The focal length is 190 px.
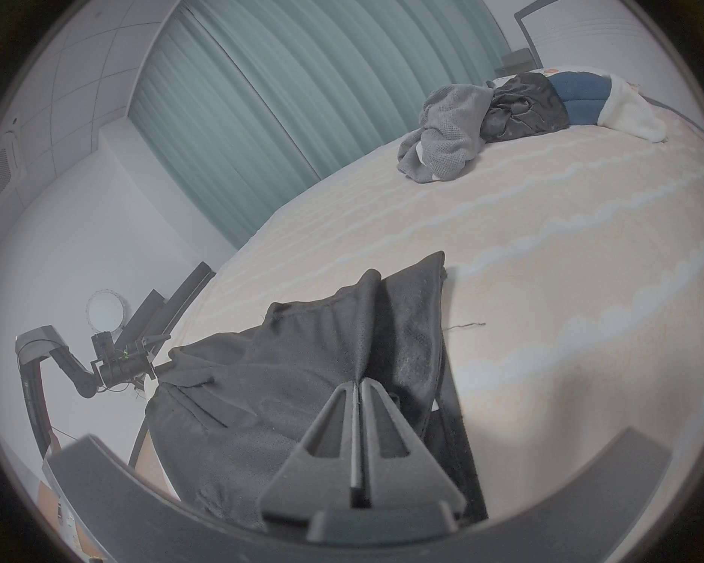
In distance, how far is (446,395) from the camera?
0.08 metres

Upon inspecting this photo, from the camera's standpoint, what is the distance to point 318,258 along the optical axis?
0.28 metres

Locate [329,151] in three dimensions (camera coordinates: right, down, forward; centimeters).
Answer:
(-17.2, -99.6, 132.4)

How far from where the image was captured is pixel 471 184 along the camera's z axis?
19.6cm

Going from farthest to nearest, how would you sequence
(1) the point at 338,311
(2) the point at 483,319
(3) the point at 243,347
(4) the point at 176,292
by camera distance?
(4) the point at 176,292 → (3) the point at 243,347 → (1) the point at 338,311 → (2) the point at 483,319

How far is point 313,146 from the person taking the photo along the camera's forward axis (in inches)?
51.50

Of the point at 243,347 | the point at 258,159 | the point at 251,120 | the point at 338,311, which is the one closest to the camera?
the point at 338,311

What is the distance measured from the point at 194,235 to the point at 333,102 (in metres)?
2.08

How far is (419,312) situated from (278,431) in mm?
119

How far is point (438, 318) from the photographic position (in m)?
0.10

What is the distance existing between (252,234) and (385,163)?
6.877 ft

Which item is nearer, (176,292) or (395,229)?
(395,229)

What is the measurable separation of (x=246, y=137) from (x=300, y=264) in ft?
5.80

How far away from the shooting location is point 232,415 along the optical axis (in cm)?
13.8

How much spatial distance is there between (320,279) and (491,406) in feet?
0.67

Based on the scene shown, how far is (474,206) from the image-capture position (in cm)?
16.7

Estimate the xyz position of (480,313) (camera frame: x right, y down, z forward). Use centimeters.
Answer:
(7.5, 1.9, 10.0)

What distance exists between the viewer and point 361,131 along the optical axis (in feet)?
3.83

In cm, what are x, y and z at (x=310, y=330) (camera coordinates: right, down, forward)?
(-3.5, 4.1, 15.8)

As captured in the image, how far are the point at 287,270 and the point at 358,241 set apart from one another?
148mm

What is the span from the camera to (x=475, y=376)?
3.17 inches

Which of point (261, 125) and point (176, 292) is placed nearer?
point (261, 125)
